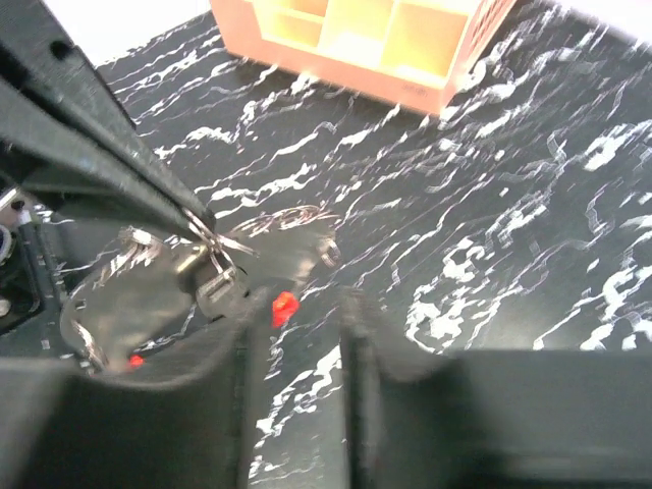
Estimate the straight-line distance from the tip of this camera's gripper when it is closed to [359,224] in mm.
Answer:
250

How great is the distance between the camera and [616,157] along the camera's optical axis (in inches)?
15.58

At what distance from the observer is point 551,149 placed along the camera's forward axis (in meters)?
0.411

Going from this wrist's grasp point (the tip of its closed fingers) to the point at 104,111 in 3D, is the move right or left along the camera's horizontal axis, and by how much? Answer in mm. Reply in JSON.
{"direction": "left", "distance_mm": 74}

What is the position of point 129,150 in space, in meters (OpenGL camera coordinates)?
(-0.074, 0.037, -0.150)

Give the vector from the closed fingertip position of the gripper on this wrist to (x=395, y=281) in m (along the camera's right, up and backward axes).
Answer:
(0.070, -0.013, -0.209)

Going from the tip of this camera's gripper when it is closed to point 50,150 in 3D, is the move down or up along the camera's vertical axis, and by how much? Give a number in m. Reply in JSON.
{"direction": "up", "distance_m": 0.051}

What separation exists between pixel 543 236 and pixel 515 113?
0.529ft

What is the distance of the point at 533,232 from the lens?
0.366 metres

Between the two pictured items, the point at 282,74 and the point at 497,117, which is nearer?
the point at 497,117

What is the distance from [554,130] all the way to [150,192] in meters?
0.423

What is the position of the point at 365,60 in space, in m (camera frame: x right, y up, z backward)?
(0.045, 0.217, -0.462)

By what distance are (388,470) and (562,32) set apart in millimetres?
599

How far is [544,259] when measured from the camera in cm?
35.1

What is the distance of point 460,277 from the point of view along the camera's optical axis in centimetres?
35.2

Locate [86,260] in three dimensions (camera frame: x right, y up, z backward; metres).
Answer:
(-0.250, -0.012, -0.413)

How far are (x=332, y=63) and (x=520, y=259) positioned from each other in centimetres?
30.8

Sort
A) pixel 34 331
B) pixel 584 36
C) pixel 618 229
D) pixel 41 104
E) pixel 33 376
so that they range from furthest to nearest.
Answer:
1. pixel 584 36
2. pixel 34 331
3. pixel 618 229
4. pixel 41 104
5. pixel 33 376

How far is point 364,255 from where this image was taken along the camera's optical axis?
1.233 ft

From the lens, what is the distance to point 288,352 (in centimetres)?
33.8

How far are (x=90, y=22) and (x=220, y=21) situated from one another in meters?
0.211

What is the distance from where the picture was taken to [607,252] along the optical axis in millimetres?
347

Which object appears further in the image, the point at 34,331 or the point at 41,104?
the point at 34,331

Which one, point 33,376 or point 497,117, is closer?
point 33,376

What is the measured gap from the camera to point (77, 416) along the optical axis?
0.045 meters

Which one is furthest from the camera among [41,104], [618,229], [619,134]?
[619,134]

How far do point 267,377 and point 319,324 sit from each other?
0.061 meters
